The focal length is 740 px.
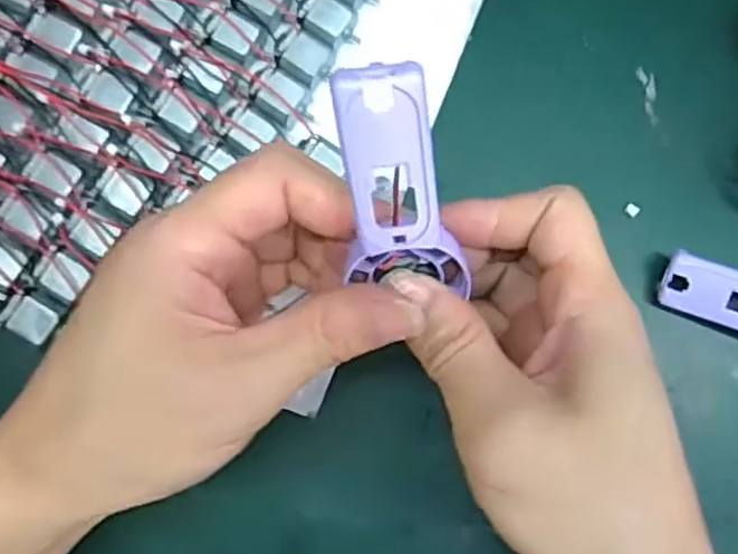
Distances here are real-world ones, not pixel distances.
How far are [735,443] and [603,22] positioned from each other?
194 mm

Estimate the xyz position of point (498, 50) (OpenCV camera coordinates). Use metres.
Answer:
(0.060, -0.103, 0.323)

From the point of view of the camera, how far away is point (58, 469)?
0.214 m

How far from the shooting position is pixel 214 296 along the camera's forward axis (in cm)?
22.1

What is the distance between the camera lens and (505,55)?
323 millimetres

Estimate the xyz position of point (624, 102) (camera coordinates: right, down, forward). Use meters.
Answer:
(0.117, -0.079, 0.318)

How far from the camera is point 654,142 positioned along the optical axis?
0.315 metres

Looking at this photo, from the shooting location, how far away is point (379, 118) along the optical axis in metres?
0.189

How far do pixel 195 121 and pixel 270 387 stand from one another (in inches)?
5.54

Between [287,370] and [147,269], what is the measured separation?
4.8 centimetres

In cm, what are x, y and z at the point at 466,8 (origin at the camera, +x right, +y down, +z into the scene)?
(4.5, -12.2, 32.4)

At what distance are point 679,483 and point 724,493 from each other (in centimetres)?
11.6

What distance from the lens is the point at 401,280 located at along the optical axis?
224 millimetres

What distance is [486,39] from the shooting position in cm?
32.3

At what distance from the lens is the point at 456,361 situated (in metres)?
0.213

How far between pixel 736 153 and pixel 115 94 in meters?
0.270

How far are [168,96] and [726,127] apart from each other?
244 millimetres

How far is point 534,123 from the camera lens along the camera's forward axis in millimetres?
324
